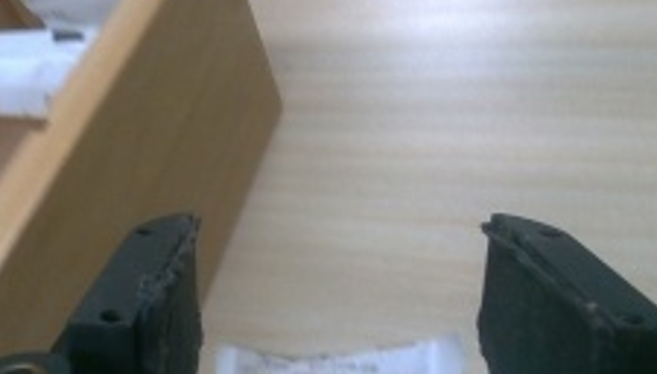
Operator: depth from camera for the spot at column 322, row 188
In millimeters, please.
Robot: 205mm.
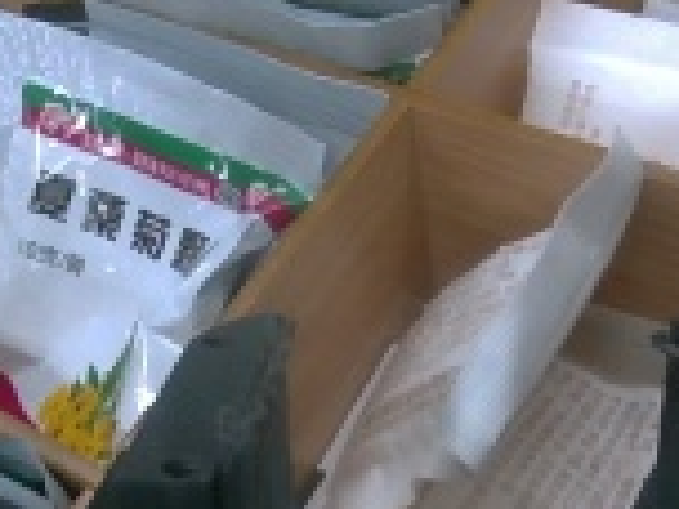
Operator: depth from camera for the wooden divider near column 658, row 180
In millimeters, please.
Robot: 128mm.
